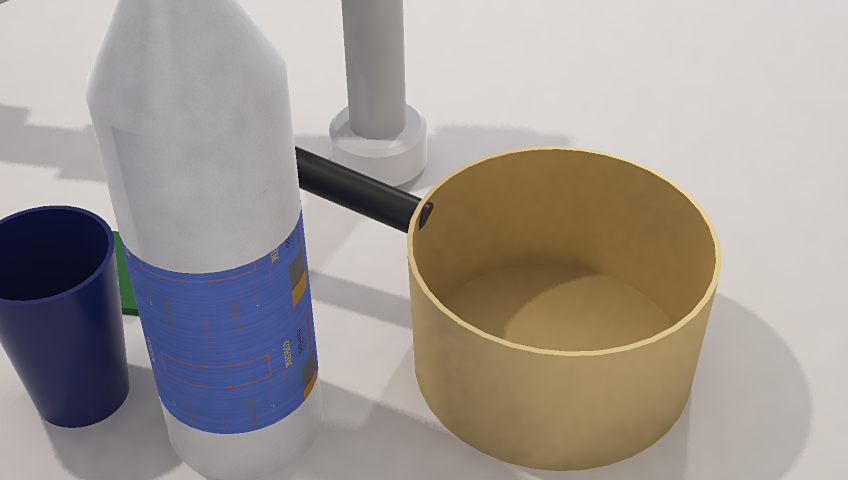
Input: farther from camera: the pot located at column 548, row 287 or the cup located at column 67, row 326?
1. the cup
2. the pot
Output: 2.
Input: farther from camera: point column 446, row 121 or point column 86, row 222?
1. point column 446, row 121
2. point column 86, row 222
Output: 1.
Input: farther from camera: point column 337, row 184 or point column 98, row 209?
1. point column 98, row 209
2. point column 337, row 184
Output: 1.
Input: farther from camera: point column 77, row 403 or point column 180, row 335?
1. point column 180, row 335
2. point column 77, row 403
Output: 2.
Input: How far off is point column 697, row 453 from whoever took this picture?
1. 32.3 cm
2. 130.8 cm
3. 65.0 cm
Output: 3.
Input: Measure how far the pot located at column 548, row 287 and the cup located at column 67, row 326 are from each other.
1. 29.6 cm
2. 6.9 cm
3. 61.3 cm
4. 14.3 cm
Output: 1.
